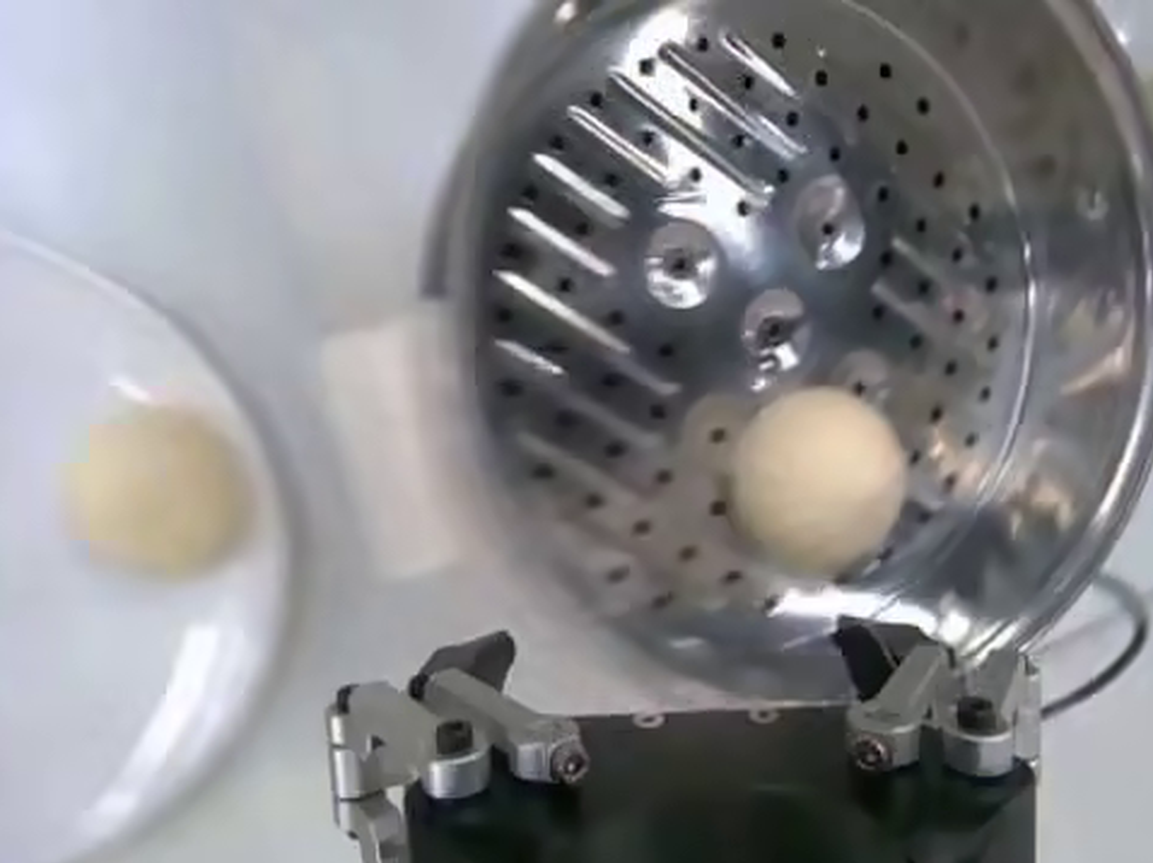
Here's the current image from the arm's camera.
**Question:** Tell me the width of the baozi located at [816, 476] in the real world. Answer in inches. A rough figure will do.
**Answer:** Approx. 3 in.

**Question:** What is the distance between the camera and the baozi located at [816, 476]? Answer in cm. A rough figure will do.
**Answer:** Approx. 32 cm.

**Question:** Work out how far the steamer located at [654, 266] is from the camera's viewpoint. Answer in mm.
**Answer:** Approx. 329 mm.

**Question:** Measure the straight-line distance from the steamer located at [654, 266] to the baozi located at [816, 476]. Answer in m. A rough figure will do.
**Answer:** Approx. 0.11 m.

